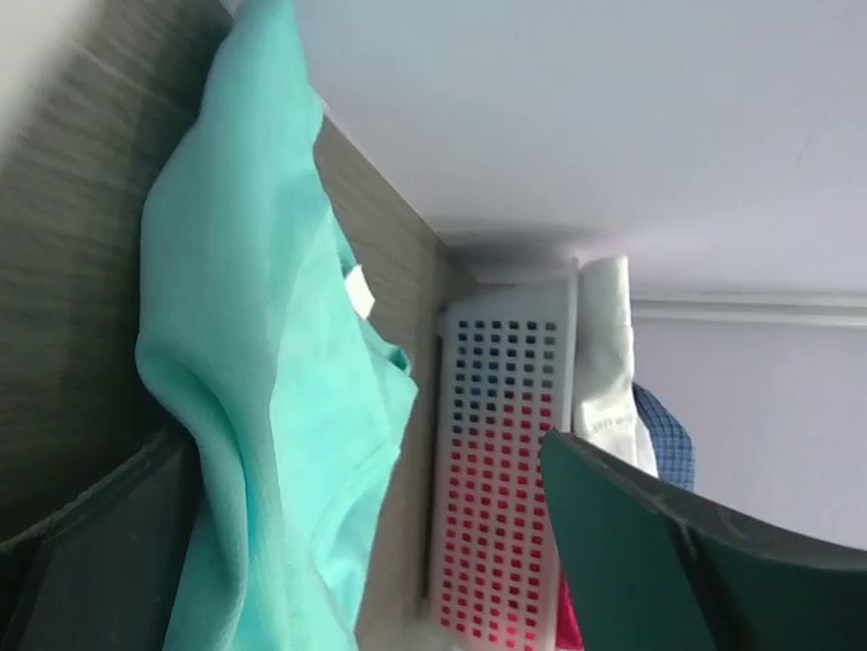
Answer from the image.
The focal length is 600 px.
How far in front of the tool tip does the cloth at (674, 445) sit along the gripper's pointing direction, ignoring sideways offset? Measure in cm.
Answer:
17.8
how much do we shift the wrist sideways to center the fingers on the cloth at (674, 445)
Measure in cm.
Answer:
right: 24.4
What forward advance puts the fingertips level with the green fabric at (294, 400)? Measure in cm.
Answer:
2.9
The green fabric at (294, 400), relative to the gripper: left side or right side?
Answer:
left
